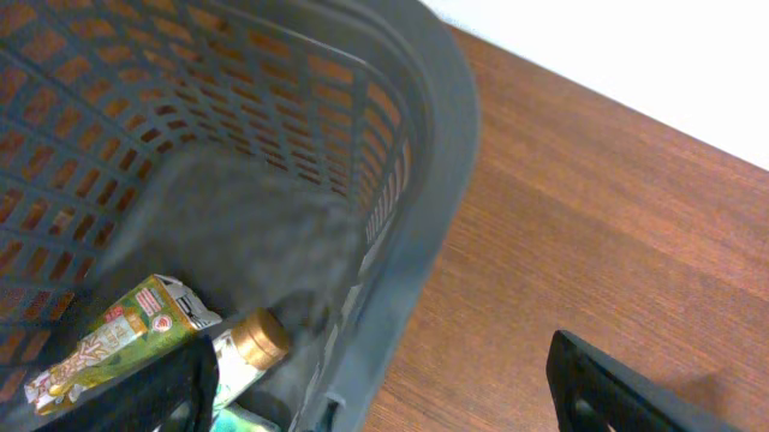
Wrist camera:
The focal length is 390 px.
Question: If the gripper moved right, as seen from its wrist camera, would that carry it toward the packet located at [159, 313]?
Answer: no

Question: Which way must the camera pan, right or left, for the grey perforated basket located at [252, 78] to arrive at the middle of the frame?
Answer: left

Question: Sharing only one half of the picture, right or left, which half would mostly show the packet located at [159, 313]?
Answer: left

